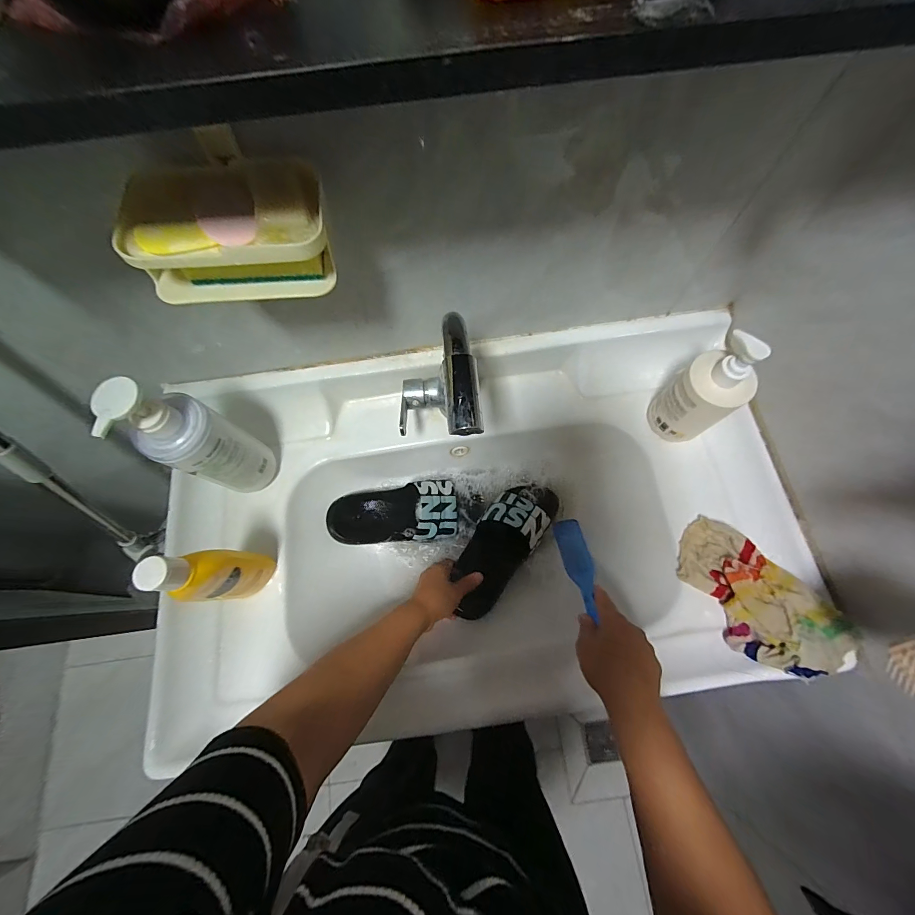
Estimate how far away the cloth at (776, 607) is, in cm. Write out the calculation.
Edges: (682, 532), (851, 667)
Physical size across the line of sight ≈ 26.2 cm
Size in pixels = √((851 - 682)² + (667 - 532)²) = 216 px
Focal length ≈ 380 px
Distance from the camera = focal length · physical size / size in pixels = 380 · 26.2 / 216 = 46.1 cm
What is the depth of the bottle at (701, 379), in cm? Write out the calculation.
Edges: (651, 430), (769, 346)
Physical size across the line of sight ≈ 18.0 cm
Size in pixels = √((769 - 651)² + (430 - 346)²) = 145 px
Distance from the camera = focal length · physical size / size in pixels = 380 · 18.0 / 145 = 47.2 cm
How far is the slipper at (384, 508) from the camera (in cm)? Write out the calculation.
Edges: (325, 520), (458, 507)
Physical size across the line of sight ≈ 21.1 cm
Size in pixels = √((458 - 325)² + (520 - 507)²) = 134 px
Distance from the camera = focal length · physical size / size in pixels = 380 · 21.1 / 134 = 59.8 cm
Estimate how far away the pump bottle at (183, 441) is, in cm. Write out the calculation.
Edges: (90, 399), (278, 471)
Physical size across the line of sight ≈ 23.9 cm
Size in pixels = √((278 - 90)² + (471 - 399)²) = 201 px
Distance from the camera = focal length · physical size / size in pixels = 380 · 23.9 / 201 = 45.2 cm
